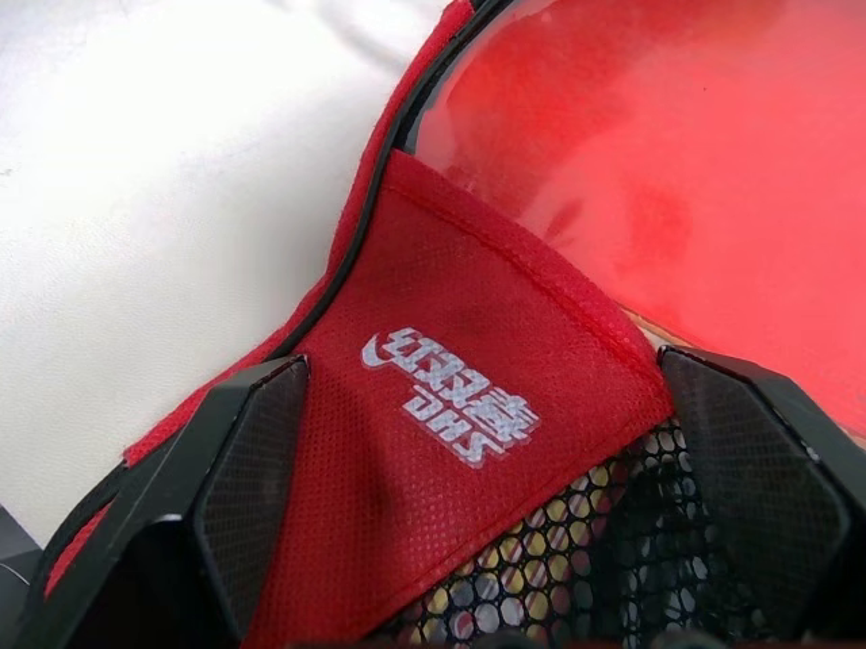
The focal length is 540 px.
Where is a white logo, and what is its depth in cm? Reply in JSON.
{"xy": [479, 419], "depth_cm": 9.3}
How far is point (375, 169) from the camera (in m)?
0.120
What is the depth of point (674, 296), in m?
0.114
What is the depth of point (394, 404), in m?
0.096
